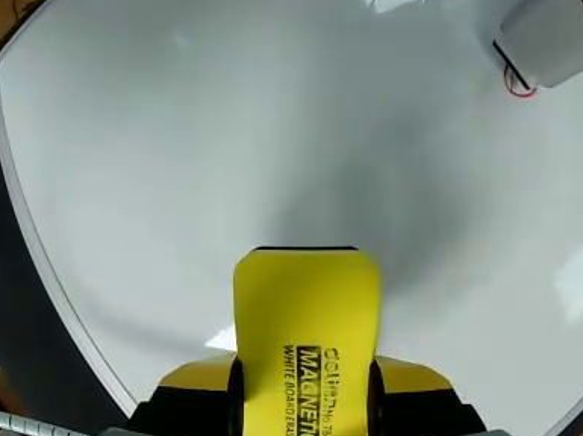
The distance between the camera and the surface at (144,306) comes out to 17.3 centimeters.
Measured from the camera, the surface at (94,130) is 17.8 centimeters away.
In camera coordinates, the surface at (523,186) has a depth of 15.8 centimeters.
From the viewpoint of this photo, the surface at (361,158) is 16.6 centimeters away.
